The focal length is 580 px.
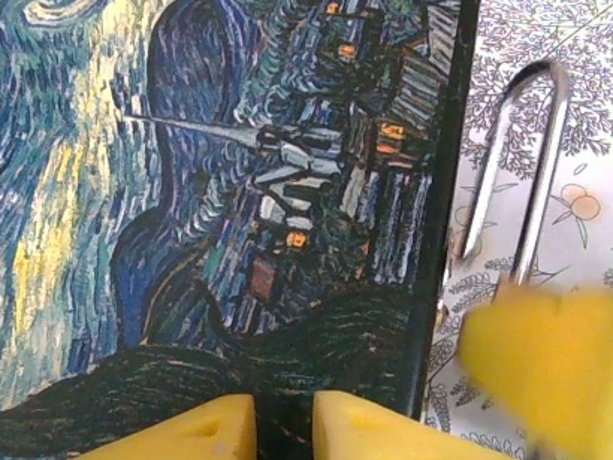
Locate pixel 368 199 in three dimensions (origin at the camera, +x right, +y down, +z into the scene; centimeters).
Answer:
(1.2, -0.6, 11.3)

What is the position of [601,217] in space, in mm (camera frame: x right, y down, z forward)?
(105, -5, 213)

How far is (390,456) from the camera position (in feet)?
0.238

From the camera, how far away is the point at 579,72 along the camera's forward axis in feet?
0.790

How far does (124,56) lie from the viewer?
4.90 inches

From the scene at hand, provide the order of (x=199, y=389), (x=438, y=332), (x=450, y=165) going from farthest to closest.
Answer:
1. (x=438, y=332)
2. (x=450, y=165)
3. (x=199, y=389)

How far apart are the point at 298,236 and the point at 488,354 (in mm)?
44

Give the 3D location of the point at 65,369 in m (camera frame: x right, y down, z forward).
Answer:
(-0.041, 0.023, 0.096)

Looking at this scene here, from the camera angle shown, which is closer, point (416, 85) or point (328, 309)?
point (328, 309)

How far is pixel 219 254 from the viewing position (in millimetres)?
106

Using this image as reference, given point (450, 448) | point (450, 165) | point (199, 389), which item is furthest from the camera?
point (450, 165)

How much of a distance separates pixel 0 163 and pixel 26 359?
4.0 centimetres

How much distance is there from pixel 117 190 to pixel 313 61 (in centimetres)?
5.0

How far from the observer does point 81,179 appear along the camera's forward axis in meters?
0.111

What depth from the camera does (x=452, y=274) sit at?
20.0cm

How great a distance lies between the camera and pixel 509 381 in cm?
10.9

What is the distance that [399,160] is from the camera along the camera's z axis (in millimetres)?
117

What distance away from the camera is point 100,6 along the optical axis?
0.130 meters

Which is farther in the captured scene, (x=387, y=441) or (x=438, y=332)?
(x=438, y=332)

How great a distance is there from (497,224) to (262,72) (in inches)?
4.68

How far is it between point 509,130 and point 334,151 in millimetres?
133

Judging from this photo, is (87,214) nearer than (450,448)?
No

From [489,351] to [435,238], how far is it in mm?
26
